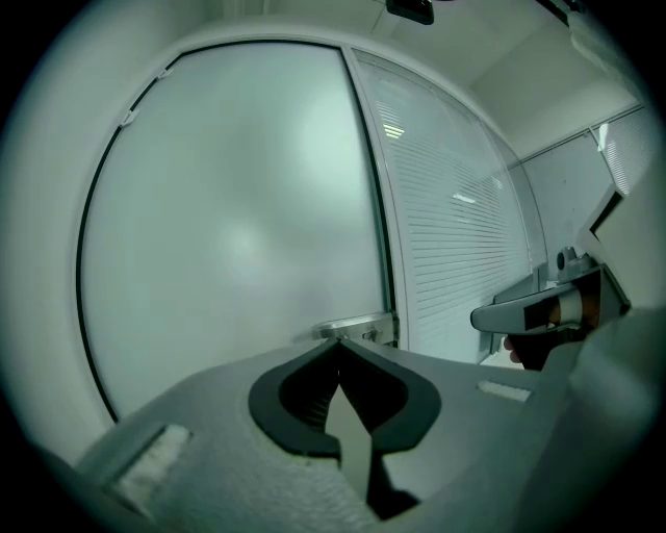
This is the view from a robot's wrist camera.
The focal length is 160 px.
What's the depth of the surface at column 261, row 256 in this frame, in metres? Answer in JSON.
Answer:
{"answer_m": 0.280}
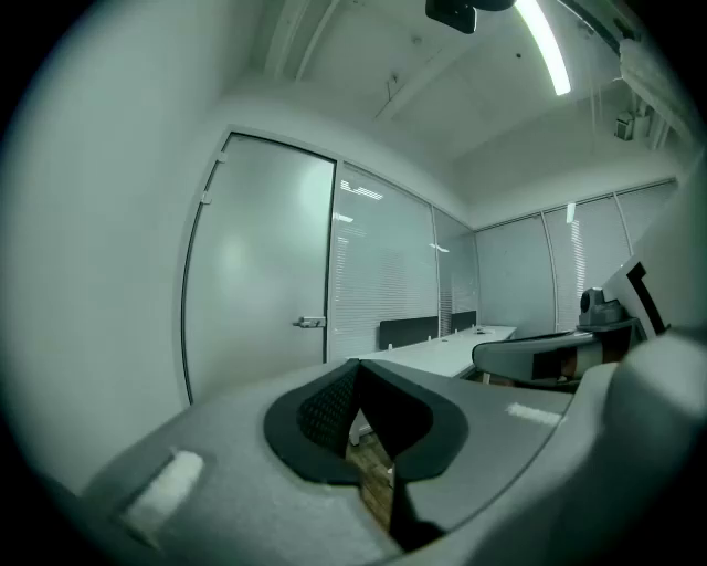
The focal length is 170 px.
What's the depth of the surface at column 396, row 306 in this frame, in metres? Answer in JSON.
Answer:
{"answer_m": 1.359}
